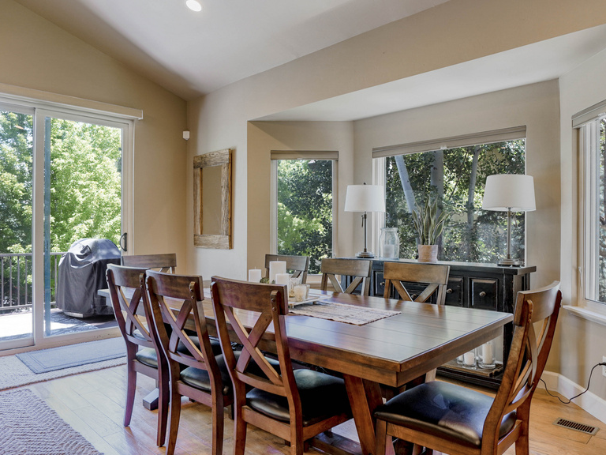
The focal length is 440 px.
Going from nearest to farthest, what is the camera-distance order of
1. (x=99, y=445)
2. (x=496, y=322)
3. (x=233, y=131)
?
(x=496, y=322), (x=99, y=445), (x=233, y=131)

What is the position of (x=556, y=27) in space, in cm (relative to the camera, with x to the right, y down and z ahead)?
(143, -113, 234)

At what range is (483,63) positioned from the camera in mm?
2768

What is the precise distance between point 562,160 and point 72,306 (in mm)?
4625

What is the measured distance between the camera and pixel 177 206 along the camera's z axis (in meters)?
5.33

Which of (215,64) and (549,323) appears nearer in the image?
(549,323)

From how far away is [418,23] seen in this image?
9.89 feet

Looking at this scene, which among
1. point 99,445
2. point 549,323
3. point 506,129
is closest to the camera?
point 549,323

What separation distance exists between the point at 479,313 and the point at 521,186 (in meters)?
1.25

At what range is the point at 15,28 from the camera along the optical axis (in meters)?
4.16

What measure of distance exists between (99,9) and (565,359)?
477 centimetres

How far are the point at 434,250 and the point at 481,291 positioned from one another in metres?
0.55

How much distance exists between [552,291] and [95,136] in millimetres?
4597

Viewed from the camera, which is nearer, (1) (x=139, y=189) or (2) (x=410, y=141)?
(2) (x=410, y=141)

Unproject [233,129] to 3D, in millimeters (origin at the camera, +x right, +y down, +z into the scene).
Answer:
(-715, -1036, 4679)

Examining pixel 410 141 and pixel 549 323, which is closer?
pixel 549 323

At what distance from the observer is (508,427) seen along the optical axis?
150 centimetres

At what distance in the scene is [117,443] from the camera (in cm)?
244

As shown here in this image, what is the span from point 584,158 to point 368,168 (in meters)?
1.97

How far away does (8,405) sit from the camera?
3.02 metres

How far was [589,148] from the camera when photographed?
2790 millimetres

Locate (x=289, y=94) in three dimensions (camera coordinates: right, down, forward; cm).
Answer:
(-11, -122, 403)

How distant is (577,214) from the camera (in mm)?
2851
